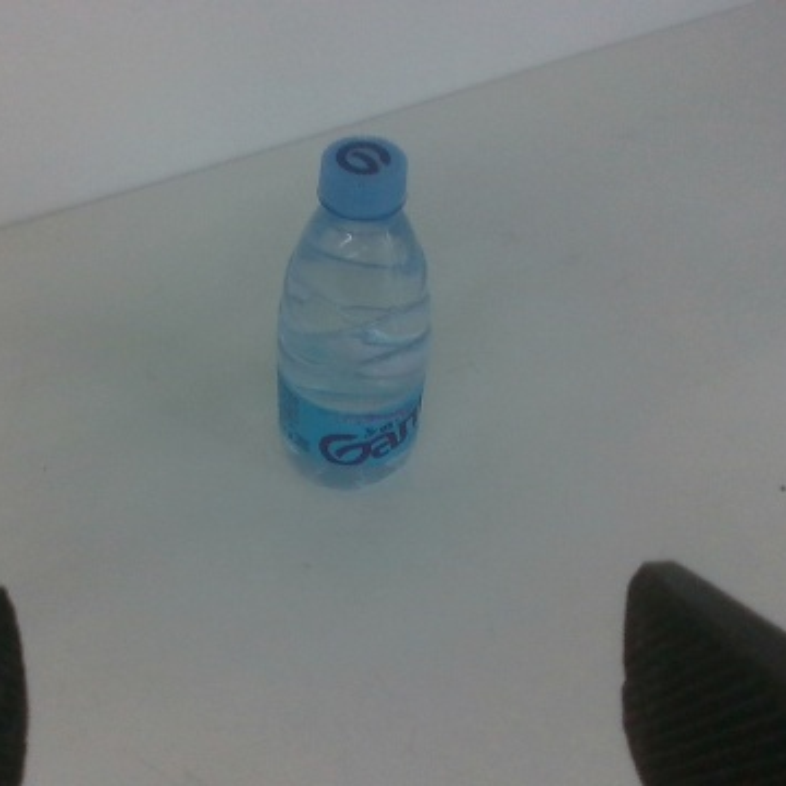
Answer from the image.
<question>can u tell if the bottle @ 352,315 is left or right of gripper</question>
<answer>right</answer>
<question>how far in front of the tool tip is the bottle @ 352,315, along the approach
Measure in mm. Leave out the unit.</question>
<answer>259</answer>
